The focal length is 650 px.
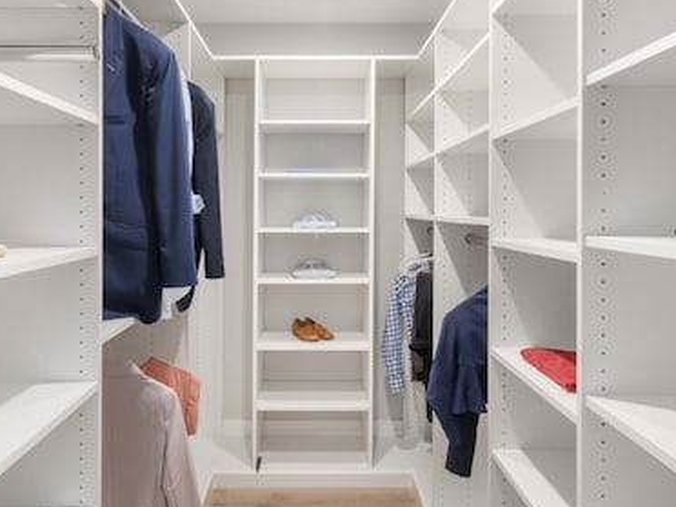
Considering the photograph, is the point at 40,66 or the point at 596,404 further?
the point at 40,66

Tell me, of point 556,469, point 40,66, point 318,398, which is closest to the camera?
point 40,66

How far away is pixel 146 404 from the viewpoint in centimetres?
198

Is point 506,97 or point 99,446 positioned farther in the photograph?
point 506,97

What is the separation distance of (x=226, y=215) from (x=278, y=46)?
40.5 inches

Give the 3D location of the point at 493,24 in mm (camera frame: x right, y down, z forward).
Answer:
(439, -648, 1864)

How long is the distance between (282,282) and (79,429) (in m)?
1.99

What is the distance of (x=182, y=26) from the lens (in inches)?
101

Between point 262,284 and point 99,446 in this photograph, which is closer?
point 99,446

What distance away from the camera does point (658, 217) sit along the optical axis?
4.10 ft

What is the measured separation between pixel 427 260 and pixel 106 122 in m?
2.04

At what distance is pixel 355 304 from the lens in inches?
154

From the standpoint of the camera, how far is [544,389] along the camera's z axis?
150 centimetres

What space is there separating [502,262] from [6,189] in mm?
1309

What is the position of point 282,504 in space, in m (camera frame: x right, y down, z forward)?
(-0.27, 1.24, 3.18)

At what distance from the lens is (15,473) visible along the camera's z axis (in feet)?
4.92

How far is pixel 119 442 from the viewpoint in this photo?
1.99 metres

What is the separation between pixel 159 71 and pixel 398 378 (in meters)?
2.09

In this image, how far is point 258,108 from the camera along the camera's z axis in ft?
11.3

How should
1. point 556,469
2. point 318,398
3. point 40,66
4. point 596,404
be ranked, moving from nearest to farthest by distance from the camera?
point 596,404 → point 40,66 → point 556,469 → point 318,398

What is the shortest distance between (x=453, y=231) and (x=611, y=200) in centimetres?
149

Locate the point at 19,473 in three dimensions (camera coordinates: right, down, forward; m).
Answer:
(-0.75, 0.51, 1.50)

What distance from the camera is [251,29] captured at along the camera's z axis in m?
3.77
